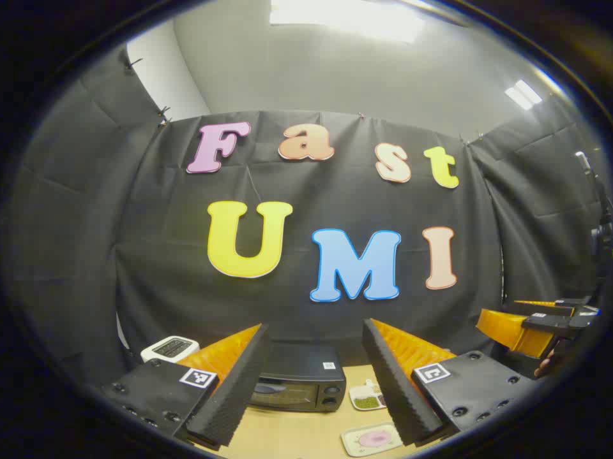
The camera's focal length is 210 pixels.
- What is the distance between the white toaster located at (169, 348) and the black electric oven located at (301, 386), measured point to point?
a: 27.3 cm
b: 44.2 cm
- b
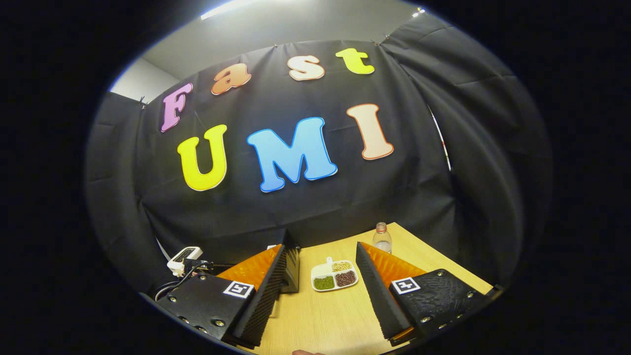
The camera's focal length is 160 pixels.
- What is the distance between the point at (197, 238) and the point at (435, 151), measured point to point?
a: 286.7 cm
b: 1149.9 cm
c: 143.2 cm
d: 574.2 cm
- c
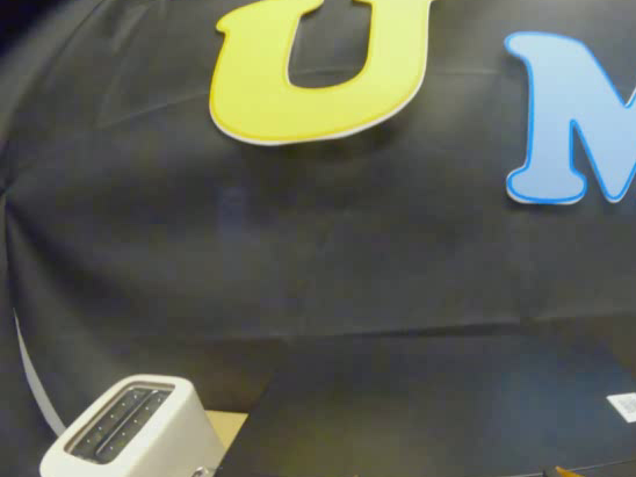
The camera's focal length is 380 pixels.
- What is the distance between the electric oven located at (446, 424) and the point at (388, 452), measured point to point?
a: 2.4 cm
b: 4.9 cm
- b
